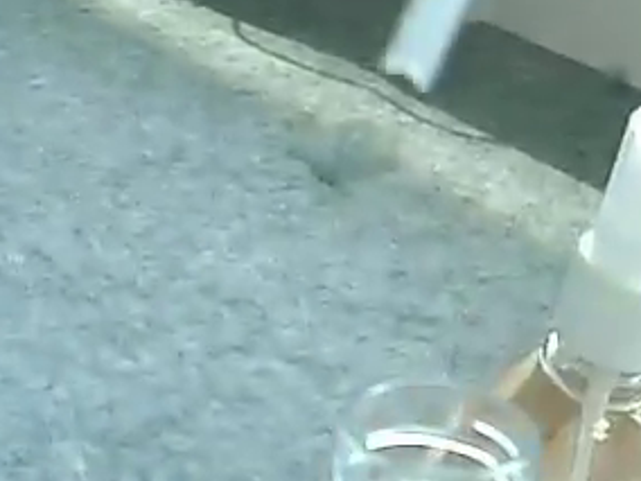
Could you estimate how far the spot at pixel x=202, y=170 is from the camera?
Roughly 41 cm.

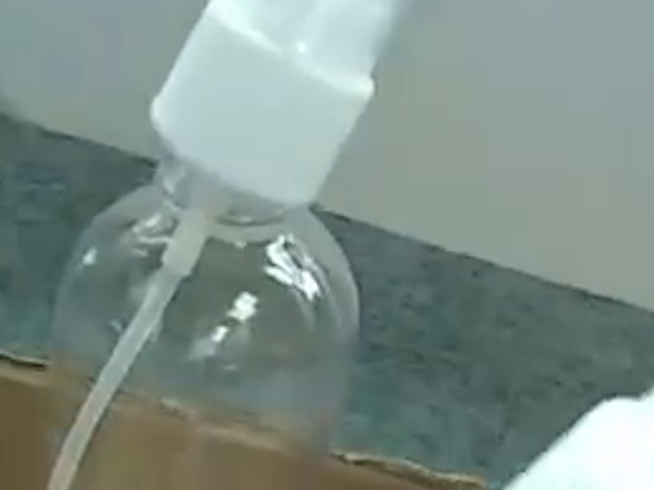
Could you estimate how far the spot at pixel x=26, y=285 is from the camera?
Roughly 30 cm.

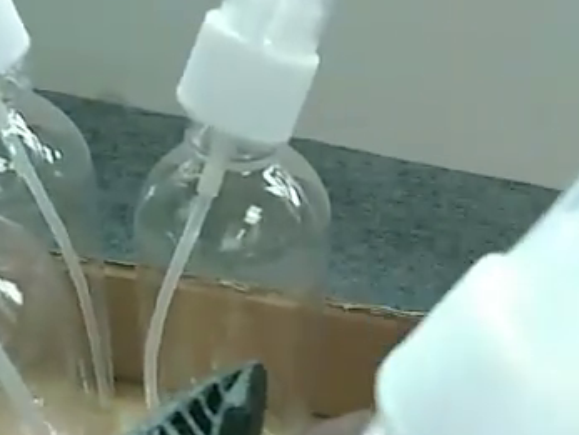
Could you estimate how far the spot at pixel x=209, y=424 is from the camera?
Roughly 11 cm.

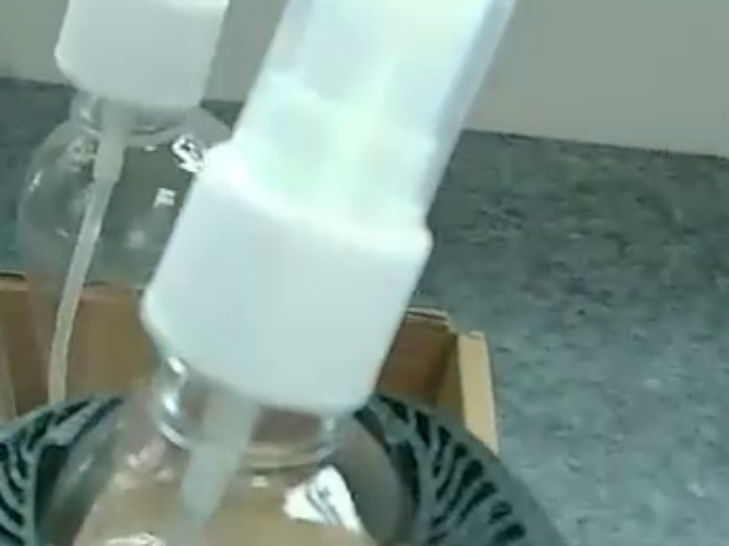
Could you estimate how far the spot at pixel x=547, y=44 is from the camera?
Roughly 34 cm.

